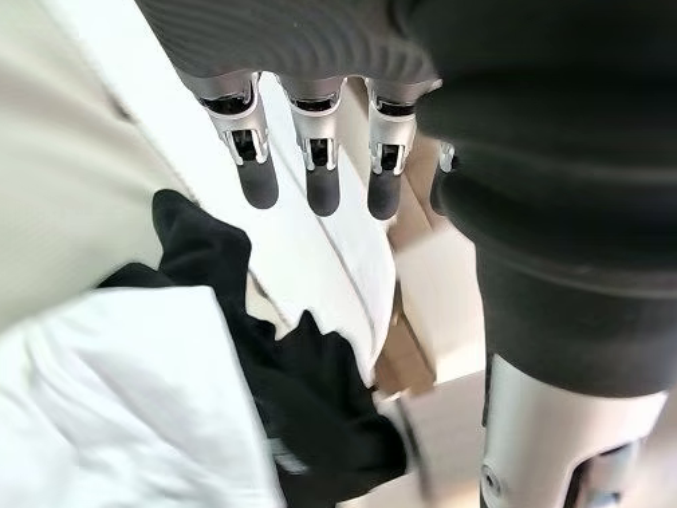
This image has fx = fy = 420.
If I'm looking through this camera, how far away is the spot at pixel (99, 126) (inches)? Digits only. 15.0
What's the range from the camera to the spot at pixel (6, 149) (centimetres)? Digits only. 28.6
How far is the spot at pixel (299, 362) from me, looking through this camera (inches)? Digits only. 13.1
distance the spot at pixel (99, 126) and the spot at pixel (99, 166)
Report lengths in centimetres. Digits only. 4.6
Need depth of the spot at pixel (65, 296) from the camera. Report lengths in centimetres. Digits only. 27.6
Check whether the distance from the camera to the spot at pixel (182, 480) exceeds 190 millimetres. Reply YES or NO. YES
